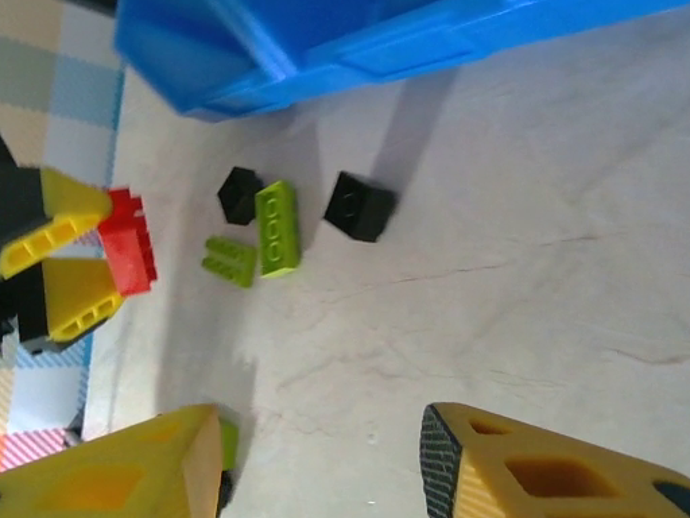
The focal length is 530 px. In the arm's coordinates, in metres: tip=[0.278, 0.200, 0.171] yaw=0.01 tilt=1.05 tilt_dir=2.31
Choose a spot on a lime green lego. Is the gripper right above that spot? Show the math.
Lime green lego: pixel (275, 203)
Where the gripper would land: (653, 393)
Error right in the image ≈ -0.219 m
Error up in the image ≈ 0.123 m
Image right, in the arm's axes = (cos(yaw), sin(yaw)) = (cos(0.01), sin(0.01)) = (1.000, 0.010)
Image up, in the arm's axes = (-sin(yaw), cos(yaw)) = (-0.010, 1.000)
Move = error right · image right + error up · image up = -0.219 · (1.000, 0.010) + 0.123 · (-0.010, 1.000) = (-0.220, 0.121) m
Goal = tip + move = (0.278, 0.200) + (-0.220, 0.121) = (0.058, 0.321) m
Distance to move = √((-0.220)² + 0.121²) = 0.251 m
Lined up (within 0.02 m)? 0.251 ≥ 0.02, so no
